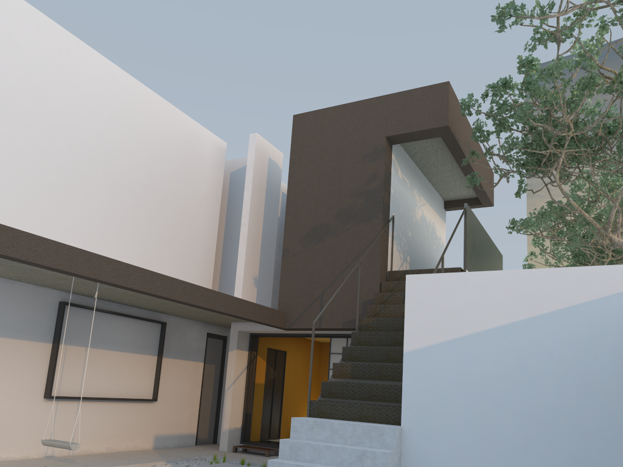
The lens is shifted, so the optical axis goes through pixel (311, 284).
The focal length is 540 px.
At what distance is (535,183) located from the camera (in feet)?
63.4

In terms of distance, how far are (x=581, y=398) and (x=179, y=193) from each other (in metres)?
7.18

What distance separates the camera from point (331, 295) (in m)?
8.31

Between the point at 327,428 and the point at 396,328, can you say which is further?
the point at 396,328

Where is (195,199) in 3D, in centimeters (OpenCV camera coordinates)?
(-211, -155, 979)

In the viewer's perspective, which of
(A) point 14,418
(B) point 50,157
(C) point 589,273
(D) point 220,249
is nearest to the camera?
(C) point 589,273

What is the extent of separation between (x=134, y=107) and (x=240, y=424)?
18.2 feet

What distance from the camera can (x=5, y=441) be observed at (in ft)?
21.5

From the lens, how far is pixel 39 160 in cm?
708

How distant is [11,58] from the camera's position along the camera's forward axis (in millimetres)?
6799

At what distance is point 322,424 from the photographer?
5434 millimetres

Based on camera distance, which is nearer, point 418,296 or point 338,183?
point 418,296

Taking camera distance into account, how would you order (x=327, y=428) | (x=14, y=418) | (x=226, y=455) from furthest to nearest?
(x=226, y=455)
(x=14, y=418)
(x=327, y=428)

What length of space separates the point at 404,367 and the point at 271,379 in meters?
5.36

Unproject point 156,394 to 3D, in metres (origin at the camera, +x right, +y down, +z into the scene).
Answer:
(-2.49, 1.78, 8.62)

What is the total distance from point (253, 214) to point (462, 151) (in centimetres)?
383

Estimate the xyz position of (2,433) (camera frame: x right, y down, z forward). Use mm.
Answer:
(-3748, 1817, 6521)

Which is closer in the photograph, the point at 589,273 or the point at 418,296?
the point at 589,273

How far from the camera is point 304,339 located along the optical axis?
11463 mm

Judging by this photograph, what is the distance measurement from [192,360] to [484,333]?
19.5 feet

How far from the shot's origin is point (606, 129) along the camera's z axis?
698 cm

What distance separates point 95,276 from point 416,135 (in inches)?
208

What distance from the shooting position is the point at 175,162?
9.36 metres
